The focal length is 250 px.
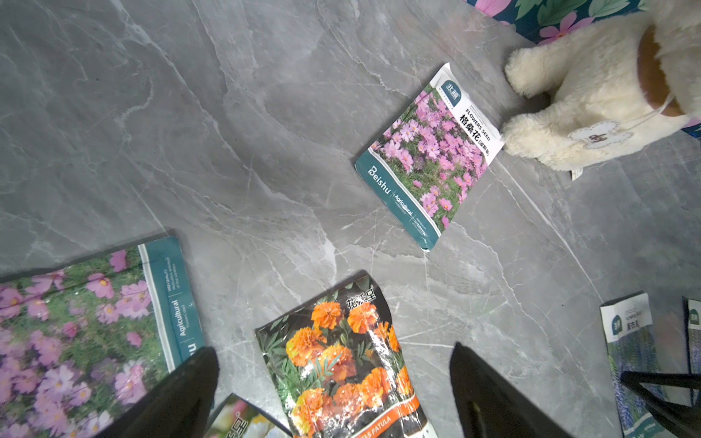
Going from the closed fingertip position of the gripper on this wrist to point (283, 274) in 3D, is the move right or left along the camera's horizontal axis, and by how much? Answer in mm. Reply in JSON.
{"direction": "left", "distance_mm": 46}

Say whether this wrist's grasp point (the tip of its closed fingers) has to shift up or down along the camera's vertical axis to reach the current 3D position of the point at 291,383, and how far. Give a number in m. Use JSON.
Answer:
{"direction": "down", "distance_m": 0.069}

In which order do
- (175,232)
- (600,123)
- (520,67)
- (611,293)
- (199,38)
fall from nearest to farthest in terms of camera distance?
(175,232) < (199,38) < (600,123) < (520,67) < (611,293)

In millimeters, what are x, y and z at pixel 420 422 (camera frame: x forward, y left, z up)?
(213, -71, -165)

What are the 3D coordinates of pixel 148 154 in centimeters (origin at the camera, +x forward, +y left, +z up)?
(18.0, 14.0, 4.5)

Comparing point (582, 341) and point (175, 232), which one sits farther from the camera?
point (582, 341)

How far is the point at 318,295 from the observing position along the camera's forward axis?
0.21m

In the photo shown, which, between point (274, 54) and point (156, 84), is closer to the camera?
point (156, 84)

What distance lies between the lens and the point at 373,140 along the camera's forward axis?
24.4cm

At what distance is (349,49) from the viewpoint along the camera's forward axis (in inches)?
9.74

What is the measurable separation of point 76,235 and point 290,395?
0.18 meters

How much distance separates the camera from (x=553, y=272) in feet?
1.02

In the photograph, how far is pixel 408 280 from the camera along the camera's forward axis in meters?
0.24

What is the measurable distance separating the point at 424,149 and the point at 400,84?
2.79 inches

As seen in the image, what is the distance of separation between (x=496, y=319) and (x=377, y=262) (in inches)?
6.21

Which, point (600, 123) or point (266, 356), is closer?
point (266, 356)

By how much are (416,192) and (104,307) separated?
0.26 m

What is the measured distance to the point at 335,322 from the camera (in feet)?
0.68

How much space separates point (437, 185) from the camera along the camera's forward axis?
0.842 ft

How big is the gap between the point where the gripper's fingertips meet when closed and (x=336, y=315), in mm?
116

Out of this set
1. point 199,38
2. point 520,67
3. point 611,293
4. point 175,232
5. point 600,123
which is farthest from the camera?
point 611,293

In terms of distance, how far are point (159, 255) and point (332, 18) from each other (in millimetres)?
255

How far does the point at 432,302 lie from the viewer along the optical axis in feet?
0.80

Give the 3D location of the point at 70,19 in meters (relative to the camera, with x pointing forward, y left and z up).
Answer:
(0.174, 0.191, 0.135)

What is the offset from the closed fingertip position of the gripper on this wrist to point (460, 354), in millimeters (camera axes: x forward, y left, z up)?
(-6, -44, 5)

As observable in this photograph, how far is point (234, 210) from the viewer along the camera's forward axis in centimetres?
19.5

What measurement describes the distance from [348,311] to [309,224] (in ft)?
0.26
